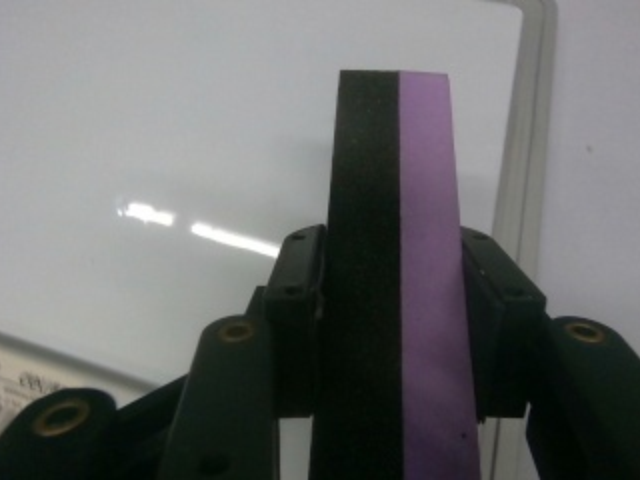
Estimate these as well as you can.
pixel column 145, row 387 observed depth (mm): 147
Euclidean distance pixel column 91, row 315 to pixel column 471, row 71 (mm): 196
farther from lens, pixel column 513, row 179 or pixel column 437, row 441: pixel column 513, row 179
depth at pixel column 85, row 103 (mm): 207
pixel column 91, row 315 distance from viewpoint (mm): 160
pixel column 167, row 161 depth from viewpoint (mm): 189
